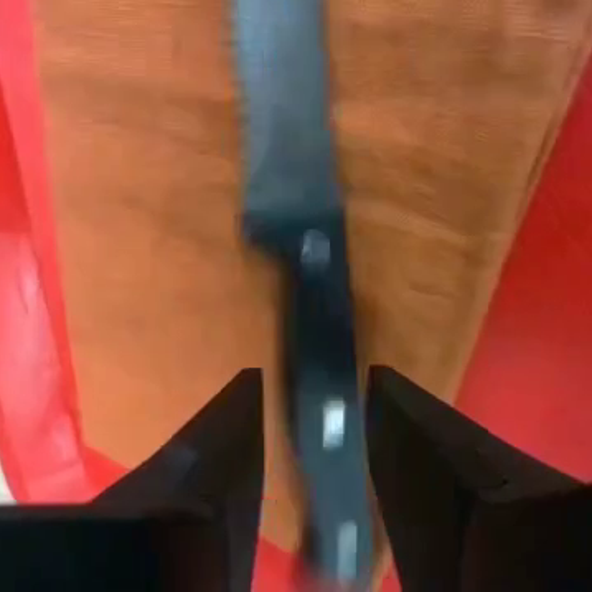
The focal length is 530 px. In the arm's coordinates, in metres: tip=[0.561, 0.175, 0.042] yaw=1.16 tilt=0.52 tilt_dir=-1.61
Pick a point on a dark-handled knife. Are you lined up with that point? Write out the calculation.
Dark-handled knife: at (292, 197)
Where the gripper would land: (340, 345)
Offset right in the image ~ -0.015 m
Offset up in the image ~ 0.032 m
Image right, in the arm's axes = (cos(yaw), sin(yaw)) = (cos(1.16), sin(1.16)) = (0.399, 0.917)
Image up, in the arm's axes = (-sin(yaw), cos(yaw)) = (-0.917, 0.399)
Move = offset right * image right + offset up * image up = -0.015 * (0.399, 0.917) + 0.032 * (-0.917, 0.399) = (-0.035, -0.001) m
Target = tip + move = (0.561, 0.175) + (-0.035, -0.001) = (0.526, 0.174) m
Length of the move = sqrt((-0.035)**2 + (-0.001)**2) = 0.035 m
Lined up (within 0.02 m)? 0.035 >= 0.02, so no
